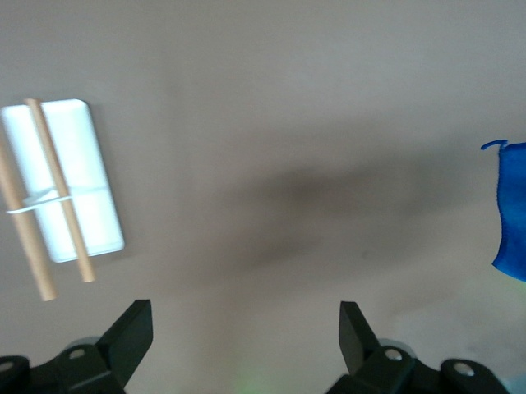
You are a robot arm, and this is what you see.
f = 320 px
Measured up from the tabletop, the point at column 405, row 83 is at 0.000 m.
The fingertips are 0.394 m off the tabletop.
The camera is 0.537 m above the tabletop.
